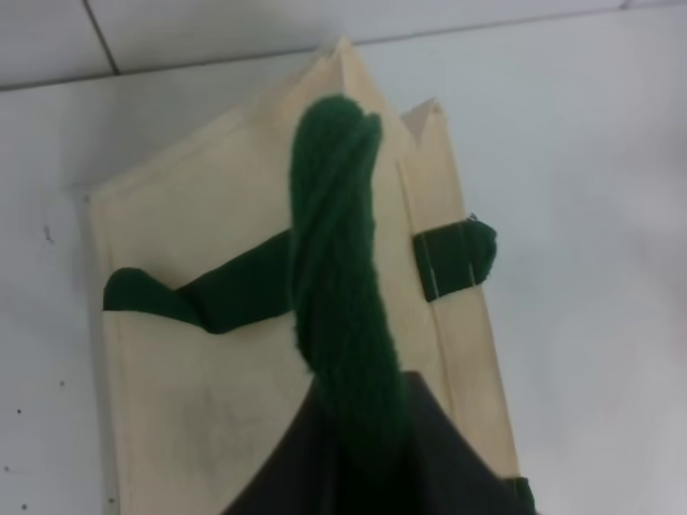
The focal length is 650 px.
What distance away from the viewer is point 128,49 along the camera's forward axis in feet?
1.441

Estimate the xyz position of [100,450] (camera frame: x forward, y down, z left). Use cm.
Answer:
(40.7, 11.7, 15.4)

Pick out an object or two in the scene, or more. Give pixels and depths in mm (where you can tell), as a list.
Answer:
- bag (205, 366): 407 mm
- handles (338, 279)

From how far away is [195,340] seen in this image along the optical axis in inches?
16.17

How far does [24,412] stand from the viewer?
0.407m

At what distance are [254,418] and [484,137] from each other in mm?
256

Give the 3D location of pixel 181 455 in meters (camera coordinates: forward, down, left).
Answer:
(0.401, 0.119, 0.102)

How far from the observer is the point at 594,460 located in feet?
1.428

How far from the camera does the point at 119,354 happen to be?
0.418 m

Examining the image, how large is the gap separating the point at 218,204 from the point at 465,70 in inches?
8.30

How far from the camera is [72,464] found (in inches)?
15.90

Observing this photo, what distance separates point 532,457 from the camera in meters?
0.433

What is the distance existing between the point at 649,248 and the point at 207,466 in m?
0.338

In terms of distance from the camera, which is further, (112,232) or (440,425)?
(112,232)

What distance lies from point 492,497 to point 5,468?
403mm

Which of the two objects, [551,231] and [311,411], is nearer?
[311,411]

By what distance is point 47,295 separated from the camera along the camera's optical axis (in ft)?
1.380
